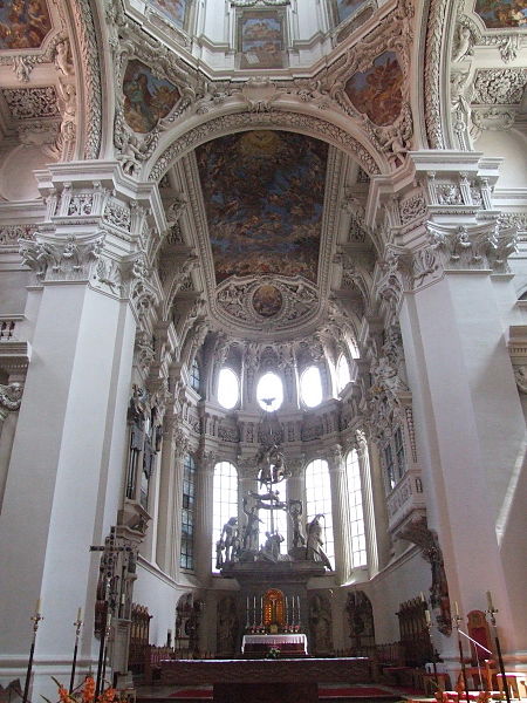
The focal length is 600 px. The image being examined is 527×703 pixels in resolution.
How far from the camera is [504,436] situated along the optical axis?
1039 centimetres

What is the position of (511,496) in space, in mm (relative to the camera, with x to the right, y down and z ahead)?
(4092, 2390, 9945)

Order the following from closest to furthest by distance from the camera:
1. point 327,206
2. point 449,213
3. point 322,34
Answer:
point 449,213 < point 322,34 < point 327,206

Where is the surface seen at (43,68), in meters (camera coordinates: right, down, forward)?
(-5.15, -6.63, 14.12)

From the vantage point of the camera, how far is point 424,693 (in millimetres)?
10062

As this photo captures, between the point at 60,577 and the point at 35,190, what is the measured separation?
8.92m

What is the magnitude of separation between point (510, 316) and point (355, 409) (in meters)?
10.3

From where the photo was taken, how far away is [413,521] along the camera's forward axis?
11289mm

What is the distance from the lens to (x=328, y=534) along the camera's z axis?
21.8 m

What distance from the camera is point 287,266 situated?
22.8m

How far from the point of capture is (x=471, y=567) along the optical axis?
378 inches

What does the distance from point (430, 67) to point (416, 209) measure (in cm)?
327

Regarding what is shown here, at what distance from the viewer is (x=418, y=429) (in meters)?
11.6

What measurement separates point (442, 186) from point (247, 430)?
44.6ft

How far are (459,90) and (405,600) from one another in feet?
40.1

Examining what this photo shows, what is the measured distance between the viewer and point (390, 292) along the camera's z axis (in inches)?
518

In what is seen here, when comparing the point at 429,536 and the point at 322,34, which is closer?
the point at 429,536

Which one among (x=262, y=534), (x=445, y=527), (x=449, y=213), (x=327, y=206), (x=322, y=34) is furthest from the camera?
(x=262, y=534)

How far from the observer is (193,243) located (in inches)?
755

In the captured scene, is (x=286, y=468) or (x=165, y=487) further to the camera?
(x=286, y=468)

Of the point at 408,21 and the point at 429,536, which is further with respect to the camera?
the point at 408,21

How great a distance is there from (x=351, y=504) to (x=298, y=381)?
5628 millimetres

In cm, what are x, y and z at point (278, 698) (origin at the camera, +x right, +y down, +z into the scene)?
(20, 463, 802)
